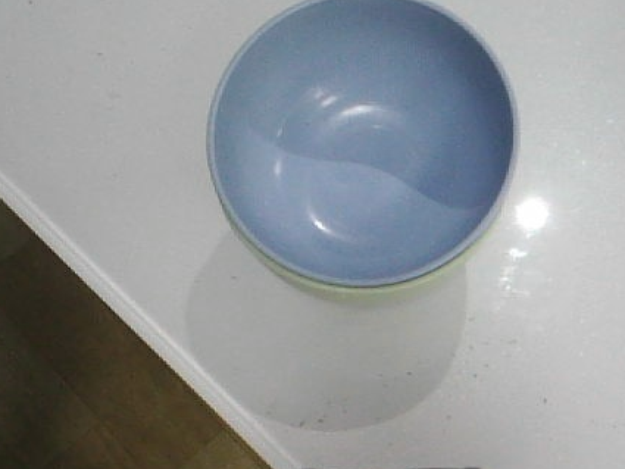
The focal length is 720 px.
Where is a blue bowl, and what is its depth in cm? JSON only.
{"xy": [361, 118], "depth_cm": 37.1}
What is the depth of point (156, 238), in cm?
38.1
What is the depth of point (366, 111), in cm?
37.0
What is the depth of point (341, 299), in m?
0.365
